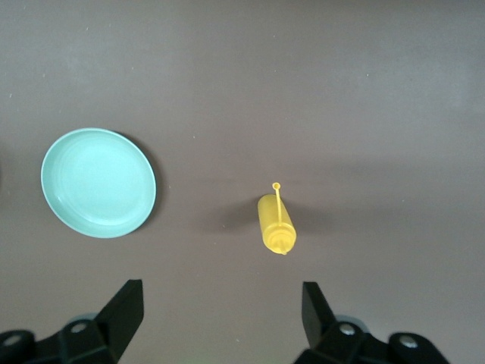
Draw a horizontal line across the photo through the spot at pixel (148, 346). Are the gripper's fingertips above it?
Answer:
Yes.
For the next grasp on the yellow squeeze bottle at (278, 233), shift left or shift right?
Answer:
Pretty sure it's right.
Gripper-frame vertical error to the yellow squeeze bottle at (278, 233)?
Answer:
It's 3.8 cm down.
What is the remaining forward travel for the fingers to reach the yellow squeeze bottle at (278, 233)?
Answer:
That'd be 24.1 cm.
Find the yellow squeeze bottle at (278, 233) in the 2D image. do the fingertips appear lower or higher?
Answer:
In the 2D image, the fingertips appear lower than the yellow squeeze bottle at (278, 233).
